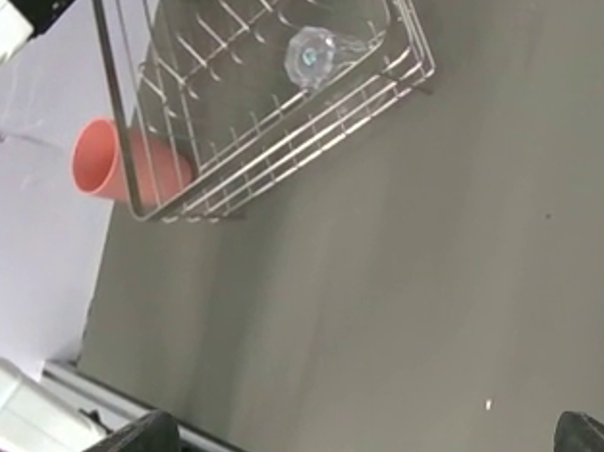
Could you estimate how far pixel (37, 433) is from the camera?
Around 588 millimetres
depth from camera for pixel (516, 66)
Around 605 millimetres
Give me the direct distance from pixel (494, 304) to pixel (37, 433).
Around 367 millimetres
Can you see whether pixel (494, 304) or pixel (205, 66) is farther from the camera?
Pixel (205, 66)
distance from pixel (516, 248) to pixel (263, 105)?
Around 314 millimetres
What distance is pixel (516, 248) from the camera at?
Around 573 millimetres
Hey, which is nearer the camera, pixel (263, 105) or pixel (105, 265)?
Pixel (263, 105)
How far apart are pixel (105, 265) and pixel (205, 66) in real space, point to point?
Around 267 millimetres
